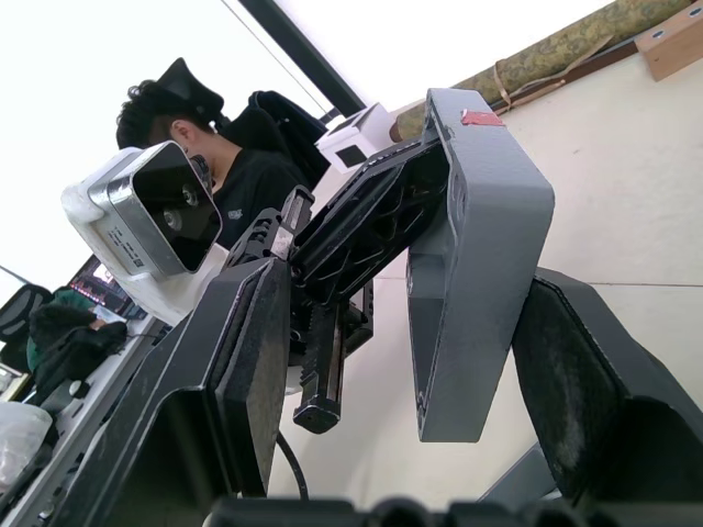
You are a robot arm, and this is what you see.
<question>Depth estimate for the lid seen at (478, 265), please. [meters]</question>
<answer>Around 0.080 m.</answer>
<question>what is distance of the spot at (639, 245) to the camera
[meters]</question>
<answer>Around 0.280 m.</answer>
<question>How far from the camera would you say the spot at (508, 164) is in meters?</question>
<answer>Around 0.080 m.</answer>
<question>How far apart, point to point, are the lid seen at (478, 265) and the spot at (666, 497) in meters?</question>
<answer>Around 0.043 m.</answer>
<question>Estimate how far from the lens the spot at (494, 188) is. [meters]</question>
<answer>Around 0.074 m.</answer>
